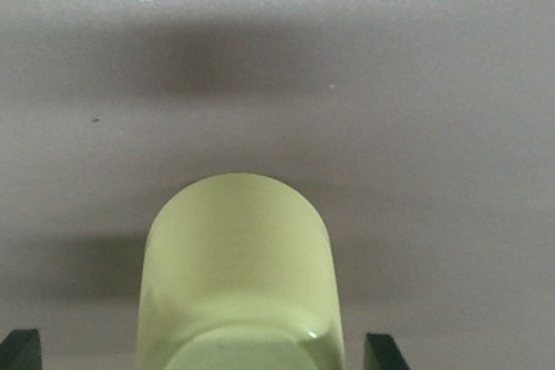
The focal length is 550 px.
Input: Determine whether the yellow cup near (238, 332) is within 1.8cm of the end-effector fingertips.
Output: No.
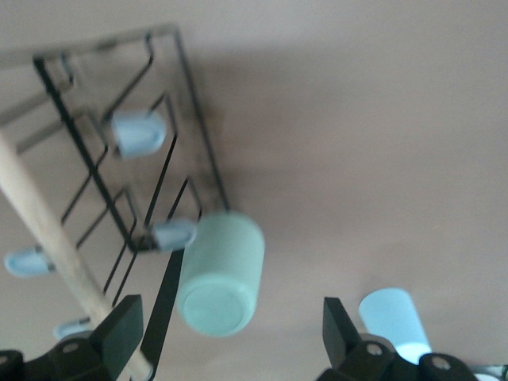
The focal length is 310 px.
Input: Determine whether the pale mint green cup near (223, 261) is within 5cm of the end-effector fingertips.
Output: No.
